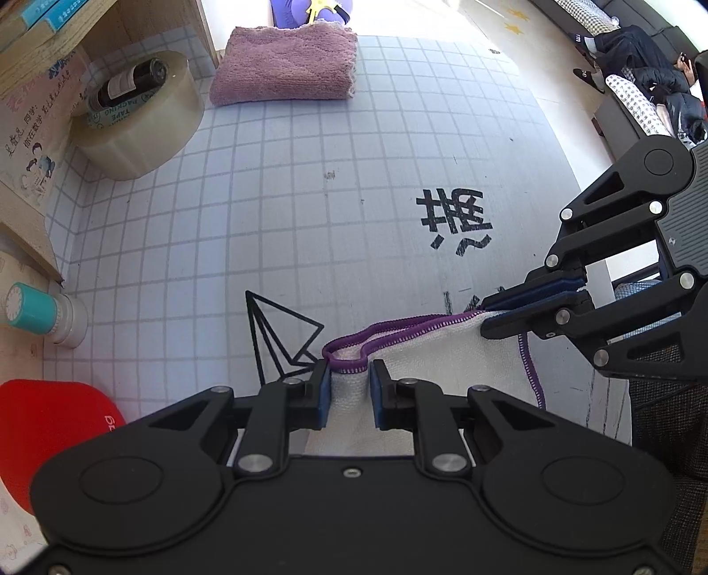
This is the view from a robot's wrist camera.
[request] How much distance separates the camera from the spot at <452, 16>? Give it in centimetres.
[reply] Depth: 148.4 cm.
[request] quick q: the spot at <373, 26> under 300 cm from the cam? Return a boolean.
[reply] true
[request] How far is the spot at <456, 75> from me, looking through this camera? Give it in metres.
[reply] The spot at <456, 75> sits about 0.252 m away.
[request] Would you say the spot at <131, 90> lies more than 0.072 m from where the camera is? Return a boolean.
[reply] true
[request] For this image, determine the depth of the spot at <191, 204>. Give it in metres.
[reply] 0.201 m, roughly.
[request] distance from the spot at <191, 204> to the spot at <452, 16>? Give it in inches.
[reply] About 88.5 in apart.
